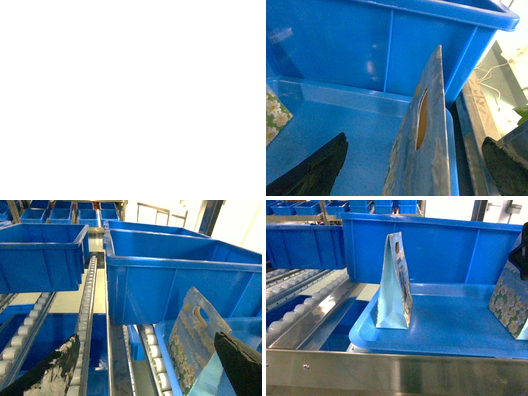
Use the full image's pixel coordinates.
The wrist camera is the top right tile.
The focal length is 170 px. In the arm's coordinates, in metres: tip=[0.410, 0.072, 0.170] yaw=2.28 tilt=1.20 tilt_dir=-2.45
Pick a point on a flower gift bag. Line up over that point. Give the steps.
Flower gift bag: pixel (419, 151)
Going straight down, the gripper lands at: (413, 143)
Gap right in the picture ~ 0.001 m
Gap up in the picture ~ -0.010 m
Picture right, in the arm's axes = (cos(yaw), sin(yaw)) = (cos(2.28), sin(2.28)) = (-0.651, 0.759)
Picture up, in the arm's axes = (-sin(yaw), cos(yaw)) = (-0.759, -0.651)
Move = gap right * picture right + gap up * picture up = 0.001 * (-0.651, 0.759) + (-0.010) * (-0.759, -0.651) = (0.007, 0.007) m
Target = tip + move = (0.410, 0.072) + (0.007, 0.007) = (0.417, 0.079) m
Length of the move = sqrt(0.007**2 + 0.007**2) = 0.010 m
Lined up before moving (within 0.02 m)? 0.010 < 0.02, so yes
